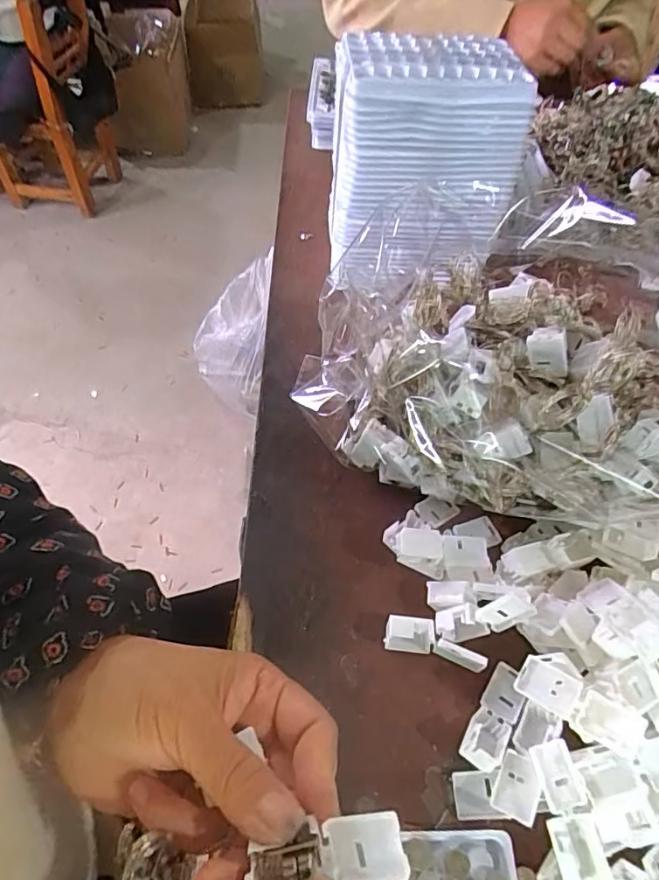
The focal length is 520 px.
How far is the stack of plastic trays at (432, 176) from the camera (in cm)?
40.7
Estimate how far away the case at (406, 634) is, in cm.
29.2
